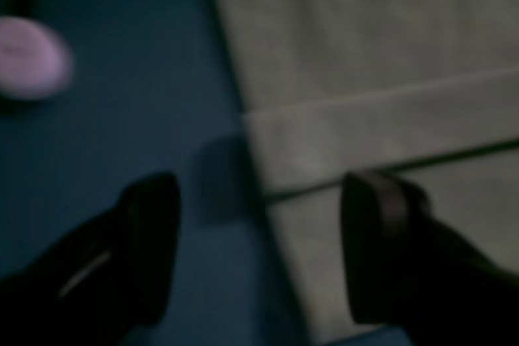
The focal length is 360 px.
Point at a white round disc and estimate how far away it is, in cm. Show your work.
Position in the image: (18, 58)
Edges: (14, 99), (25, 18)
Apparent span = √((25 − 14)² + (99 − 18)²) = 82 px
Physical span ≈ 3.6 cm
Distance = focal length × physical span ÷ apparent span = 360 × 3.6 ÷ 82 = 15.8 cm
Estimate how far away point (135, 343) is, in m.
0.165
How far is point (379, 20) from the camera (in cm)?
19.2
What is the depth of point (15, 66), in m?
0.156
